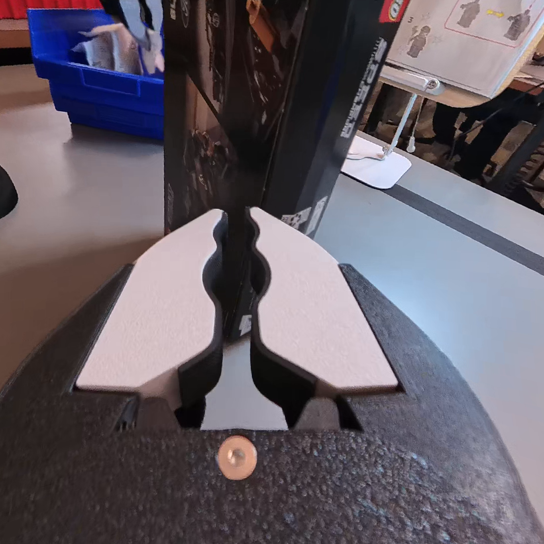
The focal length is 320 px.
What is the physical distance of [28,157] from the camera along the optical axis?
1.247 ft

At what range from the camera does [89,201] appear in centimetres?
35.4

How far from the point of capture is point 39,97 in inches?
19.32

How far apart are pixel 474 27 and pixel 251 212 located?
1.492ft

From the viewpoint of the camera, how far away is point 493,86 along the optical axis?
397mm

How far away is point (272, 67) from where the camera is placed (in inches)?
5.08

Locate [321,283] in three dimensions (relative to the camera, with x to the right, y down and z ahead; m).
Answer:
(0.013, 0.002, 0.092)

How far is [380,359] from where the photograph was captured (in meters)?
0.074

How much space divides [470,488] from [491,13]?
1.690 feet

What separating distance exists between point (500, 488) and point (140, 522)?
2.13 inches

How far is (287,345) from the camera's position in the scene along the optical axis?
75mm

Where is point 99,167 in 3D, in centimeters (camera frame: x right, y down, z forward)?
(-23.8, -14.6, 40.1)

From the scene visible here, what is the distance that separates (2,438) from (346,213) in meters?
0.446

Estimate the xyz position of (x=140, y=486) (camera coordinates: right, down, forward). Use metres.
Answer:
(-0.020, 0.030, 0.049)

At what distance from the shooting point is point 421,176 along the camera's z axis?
0.589 metres

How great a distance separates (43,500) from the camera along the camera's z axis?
0.046m
